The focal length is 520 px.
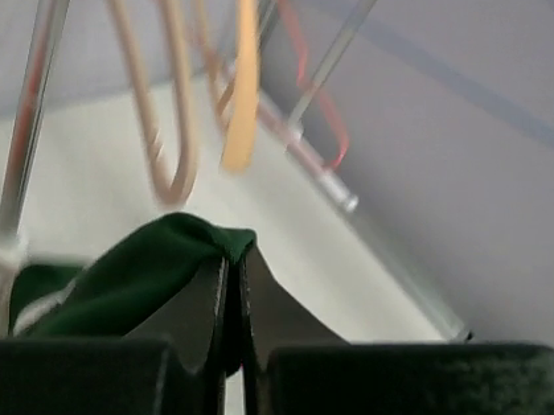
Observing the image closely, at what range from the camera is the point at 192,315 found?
89 millimetres

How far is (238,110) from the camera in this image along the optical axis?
412 millimetres

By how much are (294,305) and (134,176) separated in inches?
27.04

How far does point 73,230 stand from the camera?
2.146 feet

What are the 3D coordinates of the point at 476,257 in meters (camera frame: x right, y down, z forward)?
(0.312, 0.077, 0.837)

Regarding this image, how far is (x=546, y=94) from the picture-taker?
685 mm

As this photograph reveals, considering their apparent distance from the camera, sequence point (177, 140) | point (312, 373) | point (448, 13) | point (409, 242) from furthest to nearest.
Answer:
point (409, 242), point (177, 140), point (448, 13), point (312, 373)

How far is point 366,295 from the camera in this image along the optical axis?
0.796 meters

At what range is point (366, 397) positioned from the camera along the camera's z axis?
0.033 metres

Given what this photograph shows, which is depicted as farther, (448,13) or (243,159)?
(448,13)

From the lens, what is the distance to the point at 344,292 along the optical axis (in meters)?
0.781

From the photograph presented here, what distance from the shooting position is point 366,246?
85.9 cm

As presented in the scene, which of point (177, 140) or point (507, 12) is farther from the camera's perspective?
point (177, 140)

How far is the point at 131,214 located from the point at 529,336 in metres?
0.629

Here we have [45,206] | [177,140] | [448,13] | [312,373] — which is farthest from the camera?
[177,140]

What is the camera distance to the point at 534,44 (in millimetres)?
673

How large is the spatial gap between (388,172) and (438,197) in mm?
96

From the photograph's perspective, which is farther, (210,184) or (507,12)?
(210,184)

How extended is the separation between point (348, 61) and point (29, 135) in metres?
0.574

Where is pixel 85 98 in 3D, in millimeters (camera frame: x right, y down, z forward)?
(-305, -173, 794)

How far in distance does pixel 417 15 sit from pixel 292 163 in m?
0.307

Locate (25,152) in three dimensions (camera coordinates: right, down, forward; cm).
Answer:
(-24.0, -5.2, 47.5)

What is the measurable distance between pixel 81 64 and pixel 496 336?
0.780 metres
